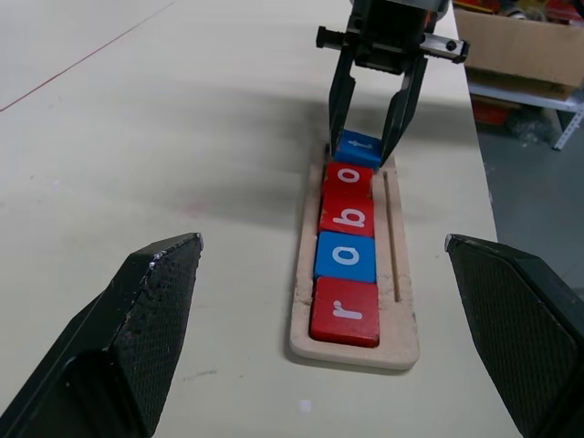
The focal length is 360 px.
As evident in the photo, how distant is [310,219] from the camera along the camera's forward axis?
8.68 inches

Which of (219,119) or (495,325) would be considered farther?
(219,119)

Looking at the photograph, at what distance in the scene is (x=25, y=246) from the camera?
0.201 meters

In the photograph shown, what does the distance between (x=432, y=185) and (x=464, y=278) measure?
0.573 feet

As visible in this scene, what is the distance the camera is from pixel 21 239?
205 millimetres

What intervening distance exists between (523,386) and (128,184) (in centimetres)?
23.5

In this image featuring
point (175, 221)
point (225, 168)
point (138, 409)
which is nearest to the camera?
point (138, 409)

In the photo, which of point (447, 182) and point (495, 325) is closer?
point (495, 325)

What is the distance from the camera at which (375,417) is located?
0.486 feet

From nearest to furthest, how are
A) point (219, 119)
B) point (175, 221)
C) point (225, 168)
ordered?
point (175, 221), point (225, 168), point (219, 119)

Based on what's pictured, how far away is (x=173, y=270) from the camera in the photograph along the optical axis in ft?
0.271

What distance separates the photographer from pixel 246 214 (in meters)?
0.224

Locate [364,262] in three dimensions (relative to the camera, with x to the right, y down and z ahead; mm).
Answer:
(39, 22, 193)

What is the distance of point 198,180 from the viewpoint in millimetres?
245

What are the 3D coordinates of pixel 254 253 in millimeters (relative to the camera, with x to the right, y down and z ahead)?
(-20, 19, 204)

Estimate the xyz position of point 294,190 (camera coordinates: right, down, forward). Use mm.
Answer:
(2, -20, 243)

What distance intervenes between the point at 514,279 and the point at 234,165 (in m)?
0.210

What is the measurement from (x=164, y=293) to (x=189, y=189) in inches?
6.74

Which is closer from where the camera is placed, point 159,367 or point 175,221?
point 159,367

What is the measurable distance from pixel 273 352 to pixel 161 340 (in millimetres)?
100

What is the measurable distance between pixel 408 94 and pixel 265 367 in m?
0.181

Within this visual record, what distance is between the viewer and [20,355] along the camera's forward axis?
0.160 meters

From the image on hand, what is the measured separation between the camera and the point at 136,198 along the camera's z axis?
230 millimetres
